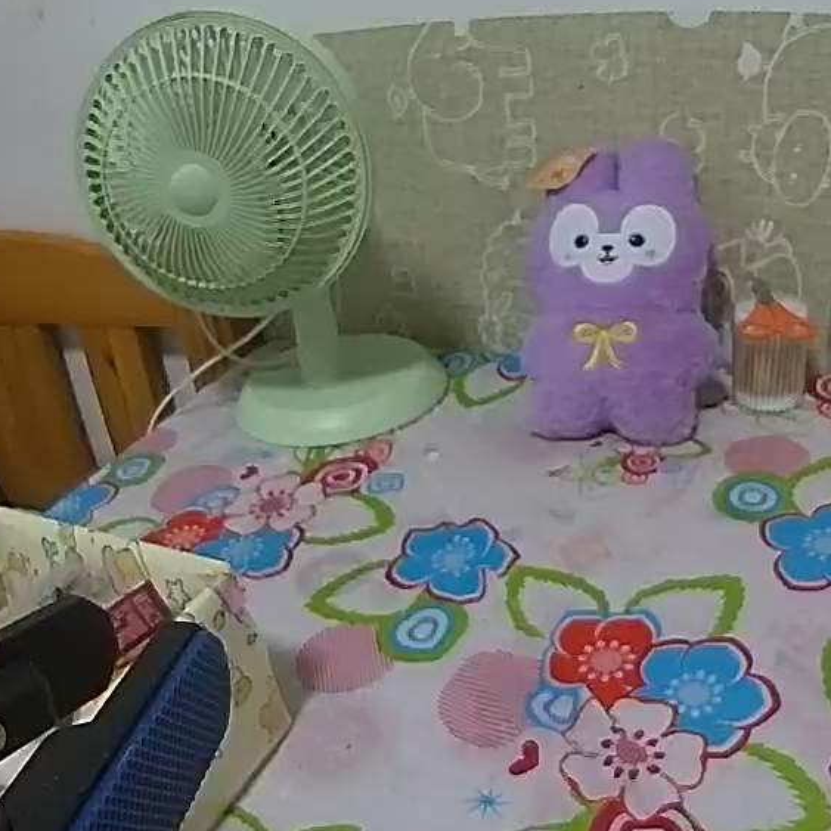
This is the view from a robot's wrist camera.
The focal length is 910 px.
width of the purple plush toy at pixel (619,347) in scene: 11.9 cm
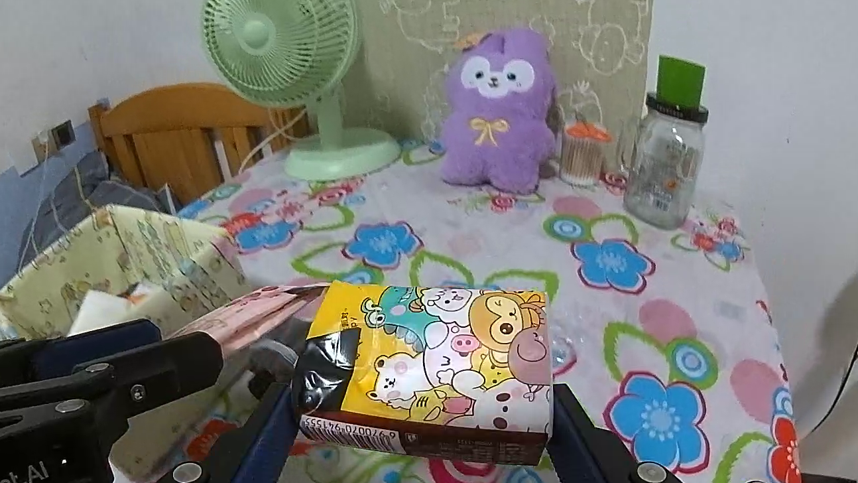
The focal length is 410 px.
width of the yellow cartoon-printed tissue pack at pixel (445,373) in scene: 5.0 cm
